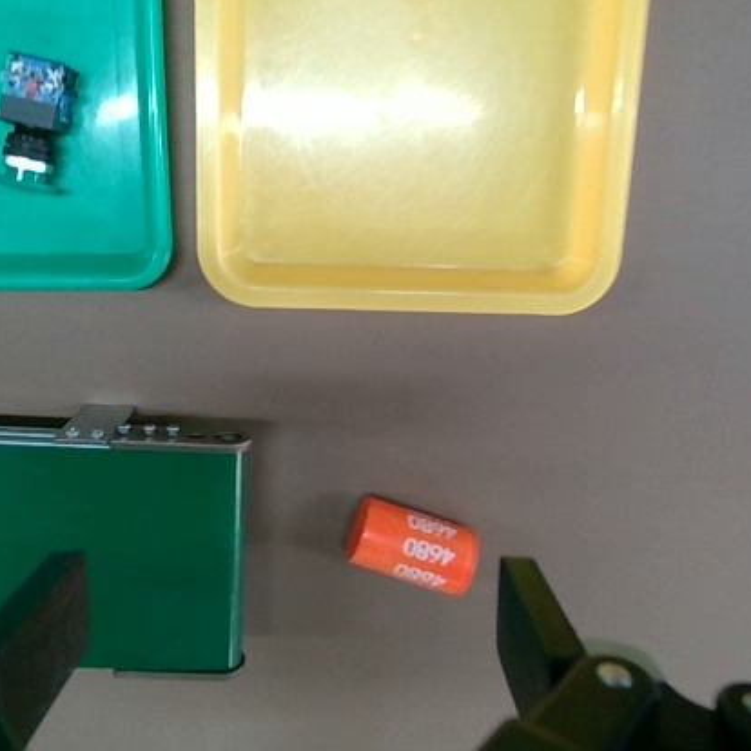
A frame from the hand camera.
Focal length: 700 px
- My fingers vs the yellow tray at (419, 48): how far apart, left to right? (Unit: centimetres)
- Approximately 6.0cm to the right.
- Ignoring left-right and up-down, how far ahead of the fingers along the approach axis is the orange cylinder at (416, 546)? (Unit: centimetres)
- The orange cylinder at (416, 546): 29.1cm.
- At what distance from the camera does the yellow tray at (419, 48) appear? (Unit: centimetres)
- Roughly 43.8cm from the viewpoint.
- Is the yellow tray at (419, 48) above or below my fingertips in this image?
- In the image, the yellow tray at (419, 48) is above the fingertips.
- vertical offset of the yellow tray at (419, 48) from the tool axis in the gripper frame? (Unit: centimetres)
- 19.6cm up relative to the gripper axis.
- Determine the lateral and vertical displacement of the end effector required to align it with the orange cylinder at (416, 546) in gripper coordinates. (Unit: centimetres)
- You'd move 6.1cm to the right and 12.7cm down.
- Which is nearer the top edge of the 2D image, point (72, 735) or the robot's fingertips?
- The robot's fingertips are nearer the top of the 2D image than point (72, 735).
